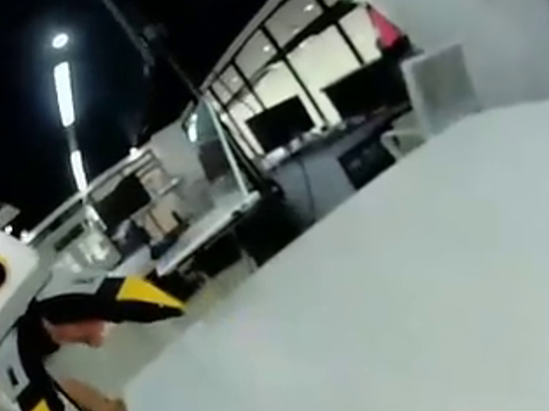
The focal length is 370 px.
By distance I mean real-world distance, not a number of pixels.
Judging from the image, how far is the spot at pixel (287, 174) from the spot at pixel (472, 49)?
Answer:
The spot at pixel (287, 174) and the spot at pixel (472, 49) sit about 4.5 ft from each other.
At what distance from the camera does the spot at pixel (287, 174) appear?
Answer:
The estimated depth of the spot at pixel (287, 174) from the camera is 7.6 ft.
distance from camera to the spot at pixel (416, 403)?
Answer:
From the lens, the spot at pixel (416, 403) is about 0.7 ft away.
distance from camera to the spot at pixel (277, 86)?
Answer:
The spot at pixel (277, 86) appears at a camera distance of 14.3 ft.
At what distance from the camera does the spot at pixel (266, 408) appear?
Answer:
The spot at pixel (266, 408) has a depth from the camera of 1.0 ft.
What distance separates the spot at pixel (472, 49) from the camera?
Answer:
From the viewpoint of this photo, the spot at pixel (472, 49) is 5.9 ft away.
